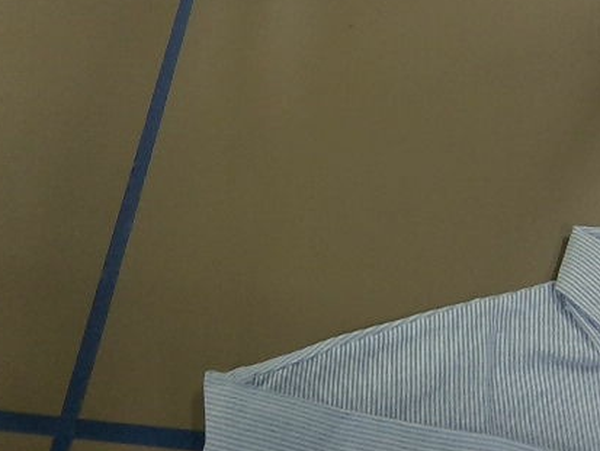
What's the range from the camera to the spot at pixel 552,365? 35.7 cm
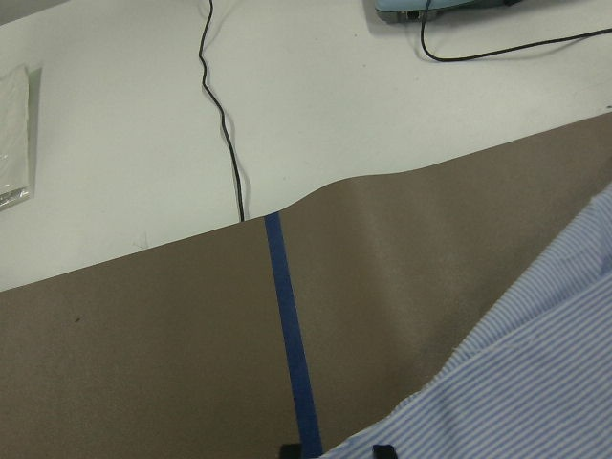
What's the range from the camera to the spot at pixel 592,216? 22.2 cm
